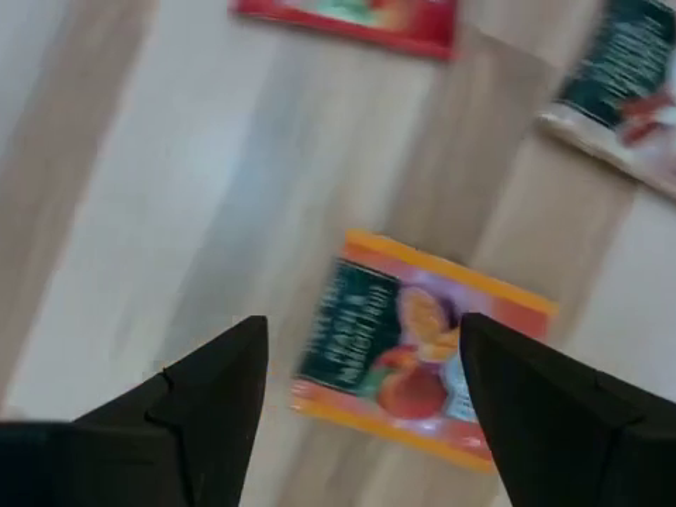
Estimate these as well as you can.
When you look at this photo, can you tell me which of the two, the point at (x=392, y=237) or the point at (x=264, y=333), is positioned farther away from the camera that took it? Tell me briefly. The point at (x=392, y=237), it's more distant.
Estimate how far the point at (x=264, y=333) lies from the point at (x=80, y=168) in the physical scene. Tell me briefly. I get 10.1 cm.
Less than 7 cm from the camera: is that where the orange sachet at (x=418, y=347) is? No
